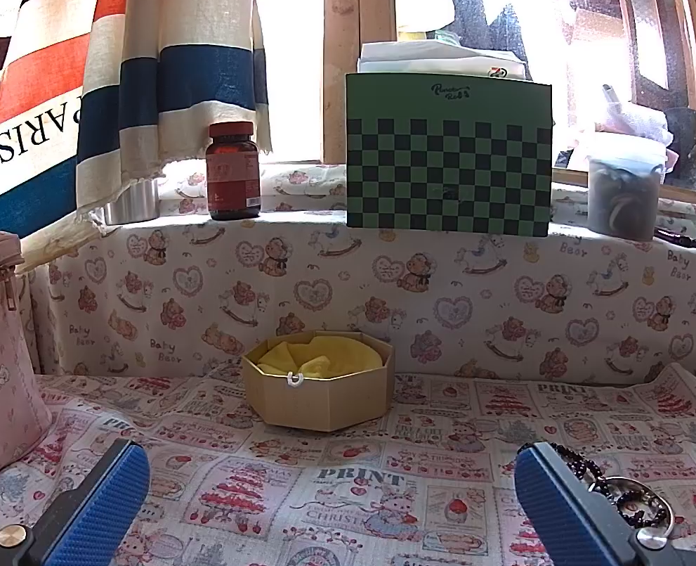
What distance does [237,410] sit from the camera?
13.29 inches

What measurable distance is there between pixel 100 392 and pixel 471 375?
37.7 centimetres

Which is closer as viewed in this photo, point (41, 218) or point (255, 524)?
point (255, 524)

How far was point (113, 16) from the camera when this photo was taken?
1.019 feet

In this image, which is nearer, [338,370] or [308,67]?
[338,370]

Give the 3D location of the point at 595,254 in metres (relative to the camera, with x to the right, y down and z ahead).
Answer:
(0.234, -0.030, 0.359)

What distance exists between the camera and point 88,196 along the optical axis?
0.34 metres

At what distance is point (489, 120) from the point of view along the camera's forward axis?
1.057 feet

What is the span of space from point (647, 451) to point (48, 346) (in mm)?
681

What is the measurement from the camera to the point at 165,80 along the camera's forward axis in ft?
1.14

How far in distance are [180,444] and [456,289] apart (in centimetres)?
27.1

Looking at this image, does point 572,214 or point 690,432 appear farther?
point 572,214

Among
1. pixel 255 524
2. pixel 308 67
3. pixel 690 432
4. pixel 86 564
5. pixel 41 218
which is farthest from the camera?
pixel 308 67

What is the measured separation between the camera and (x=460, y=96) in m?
0.32

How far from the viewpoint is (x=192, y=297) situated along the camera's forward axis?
0.43 meters

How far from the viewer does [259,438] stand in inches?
11.79

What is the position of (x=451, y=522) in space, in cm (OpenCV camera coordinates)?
(5.9, 13.1, 20.7)

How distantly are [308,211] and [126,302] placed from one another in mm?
232

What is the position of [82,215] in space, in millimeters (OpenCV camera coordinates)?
(-244, -67, 342)

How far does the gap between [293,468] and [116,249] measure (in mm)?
323

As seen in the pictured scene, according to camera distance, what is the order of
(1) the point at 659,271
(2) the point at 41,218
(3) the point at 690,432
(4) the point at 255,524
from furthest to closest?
(2) the point at 41,218
(1) the point at 659,271
(3) the point at 690,432
(4) the point at 255,524

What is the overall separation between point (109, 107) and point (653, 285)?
1.800 ft

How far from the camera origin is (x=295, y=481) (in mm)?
242
